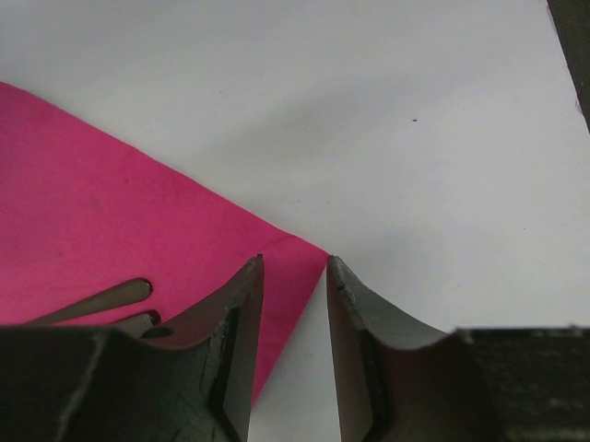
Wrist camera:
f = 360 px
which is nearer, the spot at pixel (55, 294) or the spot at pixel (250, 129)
The spot at pixel (250, 129).
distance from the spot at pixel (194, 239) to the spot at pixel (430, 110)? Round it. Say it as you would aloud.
Twelve centimetres.
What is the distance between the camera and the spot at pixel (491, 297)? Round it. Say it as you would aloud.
Fifteen centimetres.
